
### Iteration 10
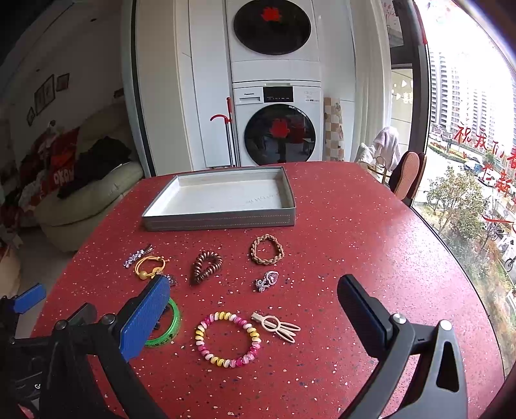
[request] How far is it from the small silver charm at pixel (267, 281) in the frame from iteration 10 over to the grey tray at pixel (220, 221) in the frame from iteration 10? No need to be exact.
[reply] 0.15 m
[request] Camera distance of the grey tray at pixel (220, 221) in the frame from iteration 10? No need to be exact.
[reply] 0.34 m

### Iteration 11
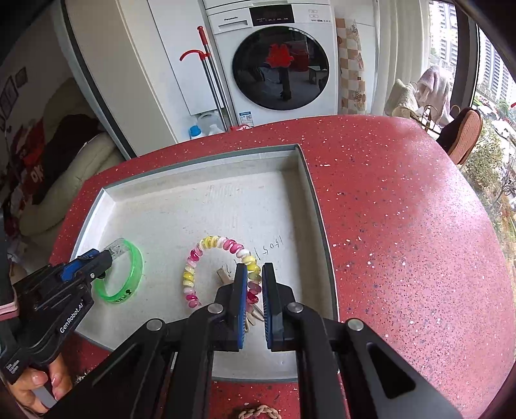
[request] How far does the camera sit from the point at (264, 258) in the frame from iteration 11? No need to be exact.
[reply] 0.17 m
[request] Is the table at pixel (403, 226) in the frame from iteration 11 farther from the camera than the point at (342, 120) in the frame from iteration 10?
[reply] no

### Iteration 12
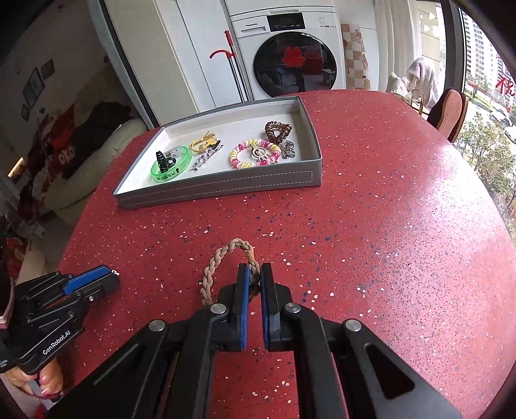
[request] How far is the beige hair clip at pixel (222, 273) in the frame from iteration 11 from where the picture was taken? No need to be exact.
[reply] 0.16 m
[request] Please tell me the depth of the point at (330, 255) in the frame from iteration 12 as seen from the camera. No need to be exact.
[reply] 0.16 m

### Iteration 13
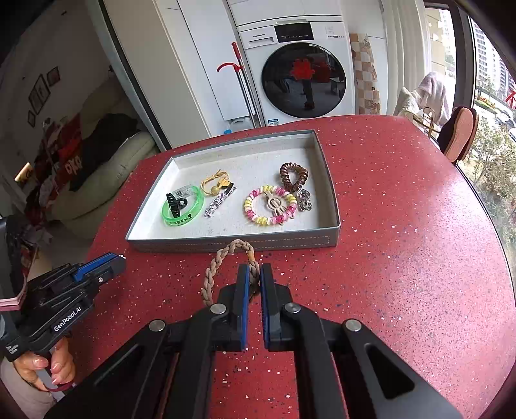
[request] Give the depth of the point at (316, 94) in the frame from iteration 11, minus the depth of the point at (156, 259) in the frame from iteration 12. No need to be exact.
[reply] 0.68 m
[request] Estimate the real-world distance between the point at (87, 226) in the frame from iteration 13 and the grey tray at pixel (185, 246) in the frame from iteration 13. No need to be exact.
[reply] 1.31 m
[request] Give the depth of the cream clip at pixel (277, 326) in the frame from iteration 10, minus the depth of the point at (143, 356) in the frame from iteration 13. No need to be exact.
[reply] 0.14 m
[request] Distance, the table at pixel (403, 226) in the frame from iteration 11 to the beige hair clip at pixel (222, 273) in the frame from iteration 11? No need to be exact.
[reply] 0.18 m
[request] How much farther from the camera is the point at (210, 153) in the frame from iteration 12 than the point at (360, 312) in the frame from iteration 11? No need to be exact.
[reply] 0.16 m
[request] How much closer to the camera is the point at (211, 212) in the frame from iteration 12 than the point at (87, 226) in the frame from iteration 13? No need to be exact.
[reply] 0.79 m
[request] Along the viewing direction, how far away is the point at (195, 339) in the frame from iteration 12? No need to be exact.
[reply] 0.06 m
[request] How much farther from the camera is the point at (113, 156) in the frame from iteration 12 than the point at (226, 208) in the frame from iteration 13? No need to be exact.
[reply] 0.47 m
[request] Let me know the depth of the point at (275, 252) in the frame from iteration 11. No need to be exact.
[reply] 0.17 m
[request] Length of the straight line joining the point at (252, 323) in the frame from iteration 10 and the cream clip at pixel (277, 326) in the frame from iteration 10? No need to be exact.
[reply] 0.03 m
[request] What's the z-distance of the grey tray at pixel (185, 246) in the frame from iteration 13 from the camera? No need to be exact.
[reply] 0.24 m
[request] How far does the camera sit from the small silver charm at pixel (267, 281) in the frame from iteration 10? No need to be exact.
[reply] 0.24 m
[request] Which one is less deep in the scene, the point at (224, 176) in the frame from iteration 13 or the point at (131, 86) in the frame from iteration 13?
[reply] the point at (224, 176) in the frame from iteration 13
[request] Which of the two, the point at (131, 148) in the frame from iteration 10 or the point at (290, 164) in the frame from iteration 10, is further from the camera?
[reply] the point at (131, 148) in the frame from iteration 10
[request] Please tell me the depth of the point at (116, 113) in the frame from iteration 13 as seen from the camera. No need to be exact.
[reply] 1.01 m
